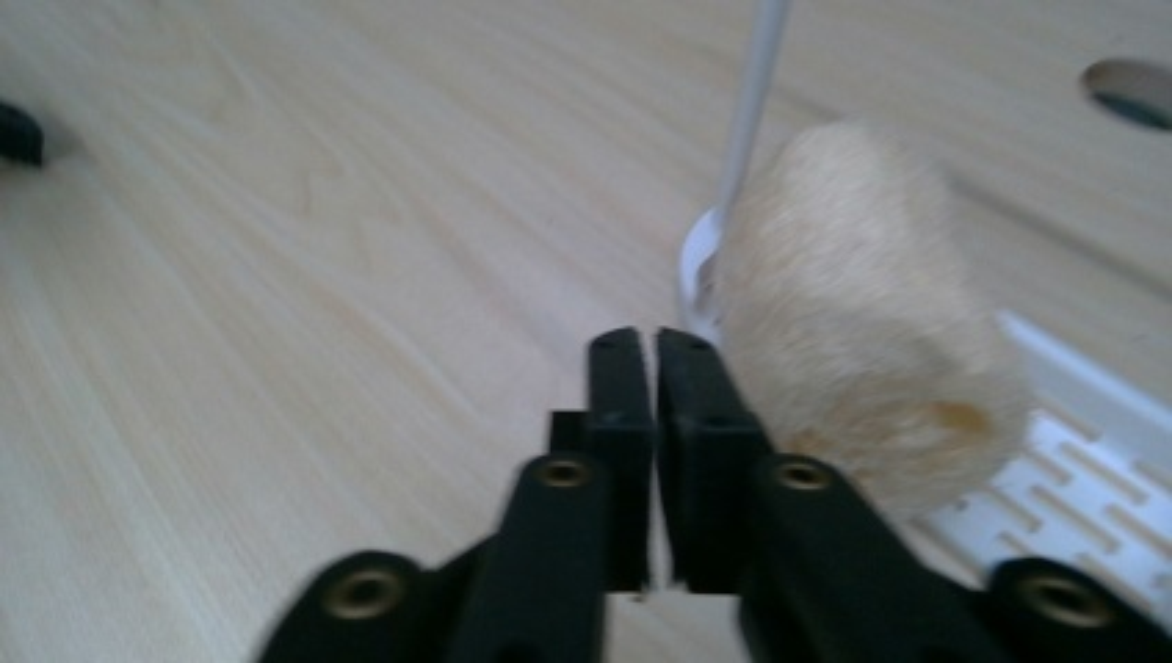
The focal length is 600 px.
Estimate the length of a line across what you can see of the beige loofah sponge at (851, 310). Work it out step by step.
Real span ≈ 8.8 cm
Opposite edges: (785, 149), (933, 507)
Span in the image = √((933 − 785)² + (507 − 149)²) = 387 px
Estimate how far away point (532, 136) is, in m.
0.248
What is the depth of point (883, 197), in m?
0.136
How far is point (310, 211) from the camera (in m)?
0.231
